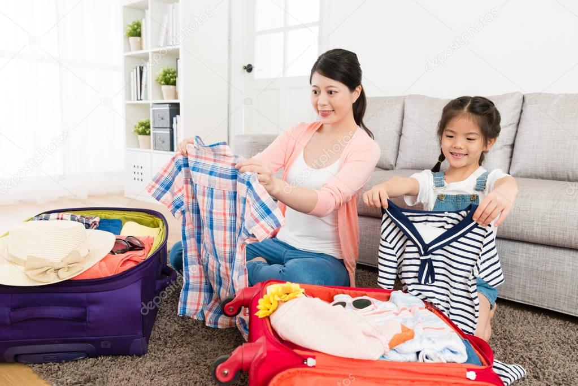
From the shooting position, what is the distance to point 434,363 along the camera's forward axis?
718 mm

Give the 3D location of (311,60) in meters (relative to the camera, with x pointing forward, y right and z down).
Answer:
(3.20, 0.17, -0.98)

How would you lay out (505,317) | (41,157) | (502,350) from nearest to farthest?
1. (502,350)
2. (505,317)
3. (41,157)

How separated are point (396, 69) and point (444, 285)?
78.0 inches

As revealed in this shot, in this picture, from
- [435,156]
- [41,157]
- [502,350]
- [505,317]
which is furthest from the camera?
[41,157]

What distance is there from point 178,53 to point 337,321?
288 centimetres

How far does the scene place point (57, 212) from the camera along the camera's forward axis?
1.41 m

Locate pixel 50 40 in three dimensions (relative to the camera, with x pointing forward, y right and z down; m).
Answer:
(3.04, -1.67, -1.06)

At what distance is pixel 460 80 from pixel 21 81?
2.82 metres

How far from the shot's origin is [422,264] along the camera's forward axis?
108 cm

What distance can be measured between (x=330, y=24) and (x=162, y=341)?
255cm

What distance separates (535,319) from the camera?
1.41 m

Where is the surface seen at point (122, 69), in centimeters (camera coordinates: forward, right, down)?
(337, -129, -96)

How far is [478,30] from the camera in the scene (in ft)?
7.93

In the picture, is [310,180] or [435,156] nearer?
[310,180]

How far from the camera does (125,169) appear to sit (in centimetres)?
342

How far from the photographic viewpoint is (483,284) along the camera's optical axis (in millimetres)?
1190

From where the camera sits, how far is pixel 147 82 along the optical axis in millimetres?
3248

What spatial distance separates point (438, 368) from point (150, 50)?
3.03 m

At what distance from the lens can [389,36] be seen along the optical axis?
2.78m

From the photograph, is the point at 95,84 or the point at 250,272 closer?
the point at 250,272

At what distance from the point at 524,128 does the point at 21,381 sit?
2038 millimetres

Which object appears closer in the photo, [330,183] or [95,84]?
[330,183]
